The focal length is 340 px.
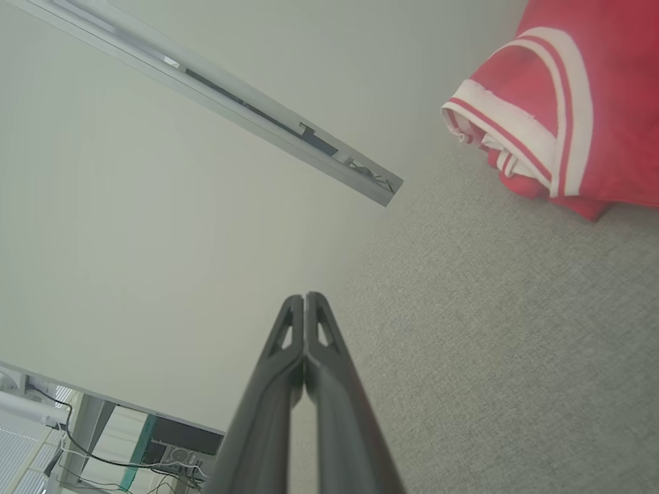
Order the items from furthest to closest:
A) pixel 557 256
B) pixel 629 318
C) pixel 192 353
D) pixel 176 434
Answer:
pixel 176 434, pixel 192 353, pixel 557 256, pixel 629 318

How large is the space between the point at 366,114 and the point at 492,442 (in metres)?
0.636

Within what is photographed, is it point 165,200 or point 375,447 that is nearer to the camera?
point 375,447

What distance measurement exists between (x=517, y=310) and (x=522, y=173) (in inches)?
3.38

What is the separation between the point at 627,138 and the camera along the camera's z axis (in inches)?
6.54

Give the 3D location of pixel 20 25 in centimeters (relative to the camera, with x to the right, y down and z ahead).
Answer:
(-57.2, -41.5, 59.0)

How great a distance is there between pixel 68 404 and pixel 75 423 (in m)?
0.117

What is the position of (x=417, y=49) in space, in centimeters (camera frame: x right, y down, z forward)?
(15.6, -35.8, 65.2)

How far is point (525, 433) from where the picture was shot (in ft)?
0.573

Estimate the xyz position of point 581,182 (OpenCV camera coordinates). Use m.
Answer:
(0.128, -0.033, 0.184)

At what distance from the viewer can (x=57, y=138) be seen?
681 mm

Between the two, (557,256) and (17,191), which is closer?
(557,256)

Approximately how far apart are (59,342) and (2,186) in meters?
0.467

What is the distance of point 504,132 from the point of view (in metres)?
0.226

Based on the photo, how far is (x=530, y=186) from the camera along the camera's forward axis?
0.223 meters

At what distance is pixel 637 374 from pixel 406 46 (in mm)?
652

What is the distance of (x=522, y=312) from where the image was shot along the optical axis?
20.7 centimetres

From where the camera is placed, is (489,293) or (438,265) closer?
(489,293)

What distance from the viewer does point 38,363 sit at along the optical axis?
935mm

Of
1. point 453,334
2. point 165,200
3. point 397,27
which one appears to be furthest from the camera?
point 165,200

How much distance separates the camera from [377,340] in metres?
0.319

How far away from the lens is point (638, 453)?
13.6cm

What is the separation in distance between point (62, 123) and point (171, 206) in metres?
0.266
